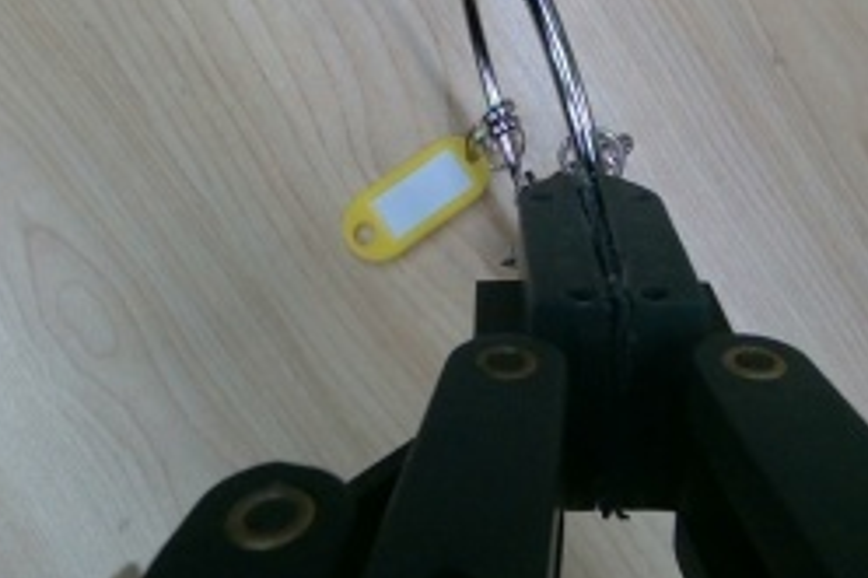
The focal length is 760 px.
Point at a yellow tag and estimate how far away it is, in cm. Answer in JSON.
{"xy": [432, 183], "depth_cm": 22.7}
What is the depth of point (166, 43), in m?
0.226
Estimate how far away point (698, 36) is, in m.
0.235
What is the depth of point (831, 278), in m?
0.231
